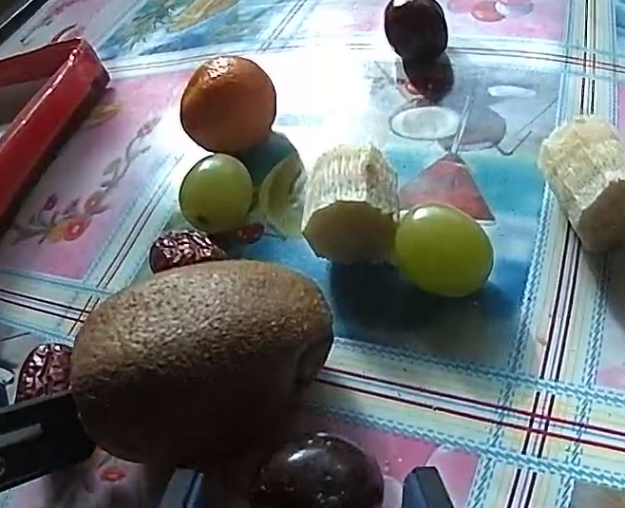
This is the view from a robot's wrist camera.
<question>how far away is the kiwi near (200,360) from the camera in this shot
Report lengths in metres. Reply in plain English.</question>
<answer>The kiwi near (200,360) has a depth from the camera of 0.116 m.</answer>
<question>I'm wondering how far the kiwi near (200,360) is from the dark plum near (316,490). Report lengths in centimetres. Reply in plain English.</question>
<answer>Measured in 3D, the distance from the dark plum near (316,490) to the kiwi near (200,360) is 3.5 cm.</answer>
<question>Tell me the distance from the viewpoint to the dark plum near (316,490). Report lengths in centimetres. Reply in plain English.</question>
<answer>In camera coordinates, the dark plum near (316,490) has a depth of 10.8 cm.</answer>
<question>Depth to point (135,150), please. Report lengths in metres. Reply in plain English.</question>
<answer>The camera sees point (135,150) at a depth of 0.241 m.</answer>
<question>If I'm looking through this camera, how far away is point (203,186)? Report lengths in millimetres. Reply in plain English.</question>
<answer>The depth of point (203,186) is 181 mm.</answer>
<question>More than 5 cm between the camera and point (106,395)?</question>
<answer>yes</answer>
